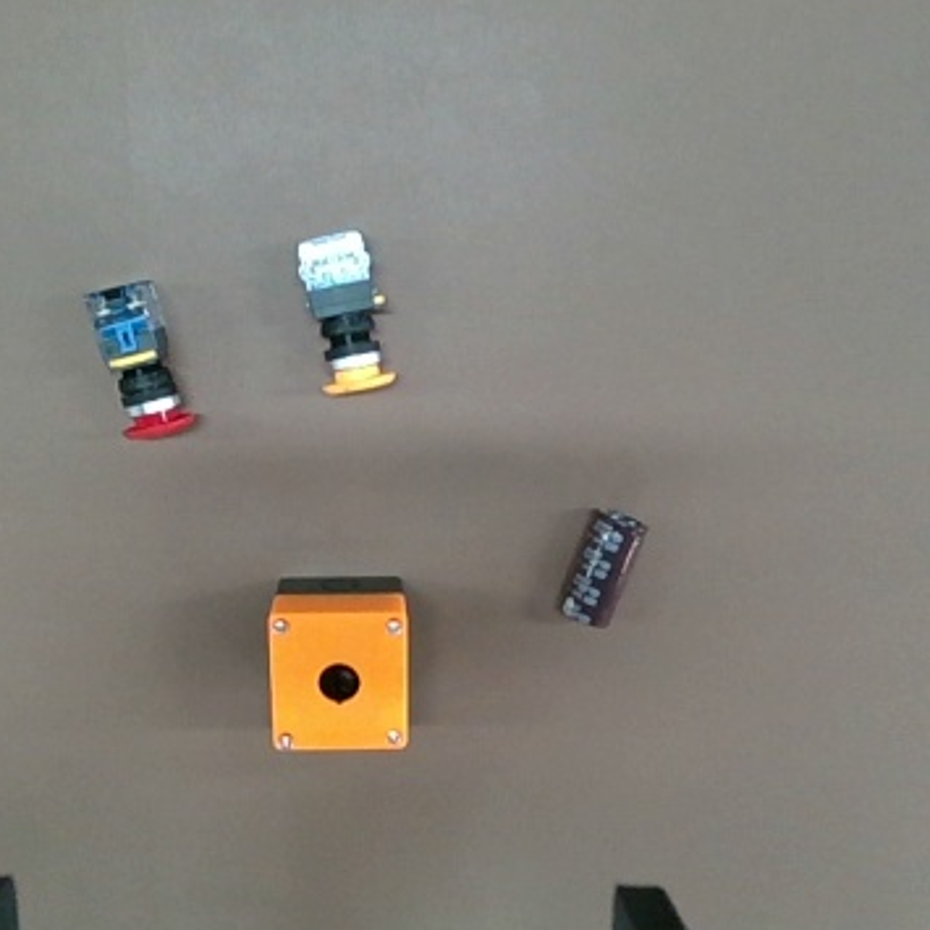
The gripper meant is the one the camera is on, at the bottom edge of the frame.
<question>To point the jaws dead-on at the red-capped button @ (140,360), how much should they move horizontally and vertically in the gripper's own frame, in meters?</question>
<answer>Left by 0.113 meters / up by 0.110 meters.</answer>
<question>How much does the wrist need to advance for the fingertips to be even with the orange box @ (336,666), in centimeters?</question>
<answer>Around 37.7 centimeters.</answer>
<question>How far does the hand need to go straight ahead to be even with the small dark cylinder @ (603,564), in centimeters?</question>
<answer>Around 40.1 centimeters.</answer>
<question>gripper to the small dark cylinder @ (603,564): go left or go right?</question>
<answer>Right.</answer>
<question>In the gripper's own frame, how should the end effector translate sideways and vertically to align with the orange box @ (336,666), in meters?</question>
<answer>Left by 0.015 meters / down by 0.051 meters.</answer>
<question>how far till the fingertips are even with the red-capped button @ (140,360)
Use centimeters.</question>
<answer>Around 36.5 centimeters.</answer>
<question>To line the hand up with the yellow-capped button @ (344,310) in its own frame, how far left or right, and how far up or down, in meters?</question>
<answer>Left by 0.010 meters / up by 0.135 meters.</answer>
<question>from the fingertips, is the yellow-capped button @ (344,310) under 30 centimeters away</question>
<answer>No.</answer>
